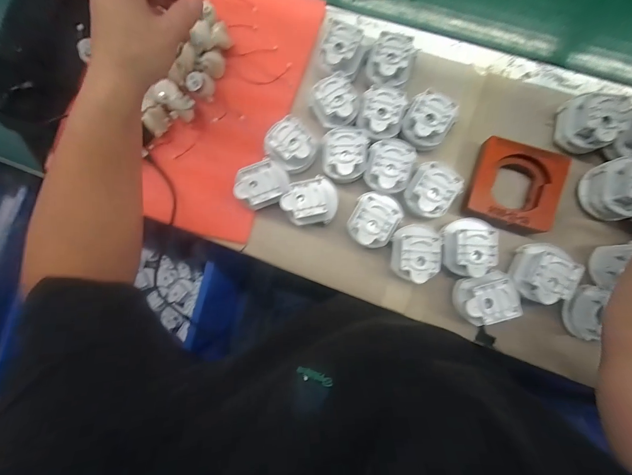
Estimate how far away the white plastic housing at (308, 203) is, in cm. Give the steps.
Edge pixels: (279, 201), (338, 201)
Physical span ~ 7.8 cm
Apparent span = 338 - 279 = 59 px
Focal length ~ 280 px
Depth = focal length * physical span / apparent span = 280 * 7.8 / 59 = 37.0 cm
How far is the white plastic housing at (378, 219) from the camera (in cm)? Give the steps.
Edge pixels: (387, 195), (363, 246)
Physical span ~ 7.3 cm
Apparent span = sqrt((387 - 363)**2 + (246 - 195)**2) = 56 px
Depth = focal length * physical span / apparent span = 280 * 7.3 / 56 = 36.5 cm
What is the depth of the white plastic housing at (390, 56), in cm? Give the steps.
Edge pixels: (399, 33), (382, 85)
Physical span ~ 7.2 cm
Apparent span = sqrt((399 - 382)**2 + (85 - 33)**2) = 55 px
Depth = focal length * physical span / apparent span = 280 * 7.2 / 55 = 36.7 cm
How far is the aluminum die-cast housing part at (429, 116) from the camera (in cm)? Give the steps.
Edge pixels: (443, 94), (415, 148)
Physical span ~ 7.8 cm
Apparent span = sqrt((443 - 415)**2 + (148 - 94)**2) = 61 px
Depth = focal length * physical span / apparent span = 280 * 7.8 / 61 = 35.8 cm
